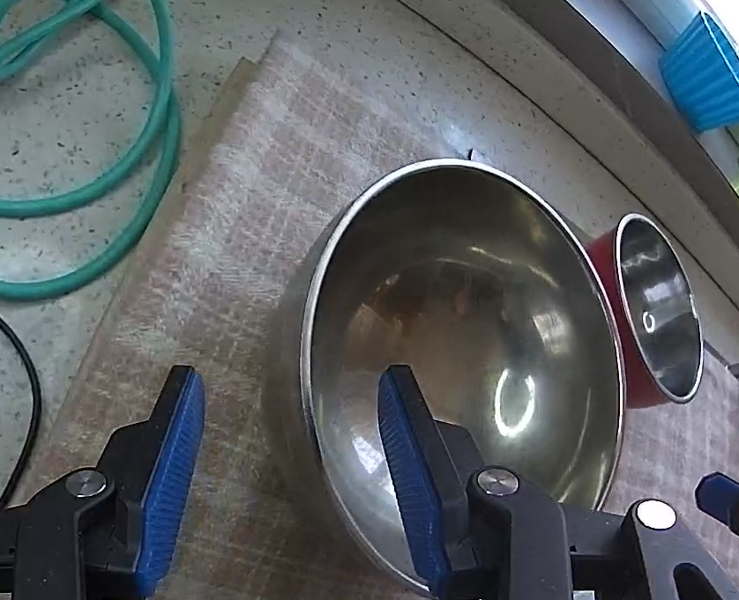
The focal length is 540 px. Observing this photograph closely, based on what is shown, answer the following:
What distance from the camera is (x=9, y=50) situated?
0.572ft

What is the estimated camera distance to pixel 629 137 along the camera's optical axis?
42.4 cm

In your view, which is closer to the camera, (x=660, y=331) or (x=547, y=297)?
(x=547, y=297)

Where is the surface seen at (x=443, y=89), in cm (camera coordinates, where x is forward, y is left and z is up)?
(35.7, -5.5, 14.5)

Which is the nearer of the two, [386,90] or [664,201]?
[386,90]

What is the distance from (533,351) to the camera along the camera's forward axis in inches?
8.34

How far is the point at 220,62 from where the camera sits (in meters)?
0.262

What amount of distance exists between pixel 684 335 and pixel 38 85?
1.281 ft

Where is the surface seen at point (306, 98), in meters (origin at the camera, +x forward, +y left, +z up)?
(0.241, 0.028, 0.095)

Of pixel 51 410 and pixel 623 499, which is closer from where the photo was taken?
pixel 51 410

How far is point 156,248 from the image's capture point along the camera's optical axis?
0.588 feet

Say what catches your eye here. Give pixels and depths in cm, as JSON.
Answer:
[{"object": "checked cloth", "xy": [230, 218], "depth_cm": 20.1}, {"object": "large steel bowl", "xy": [465, 332], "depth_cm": 19.6}]

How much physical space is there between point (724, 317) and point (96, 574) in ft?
2.230

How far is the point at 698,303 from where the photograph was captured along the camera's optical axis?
1.691 ft

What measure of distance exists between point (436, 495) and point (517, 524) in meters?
0.014

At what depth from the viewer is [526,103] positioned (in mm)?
413

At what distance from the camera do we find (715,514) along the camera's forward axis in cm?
19.4

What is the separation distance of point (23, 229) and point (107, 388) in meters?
0.084
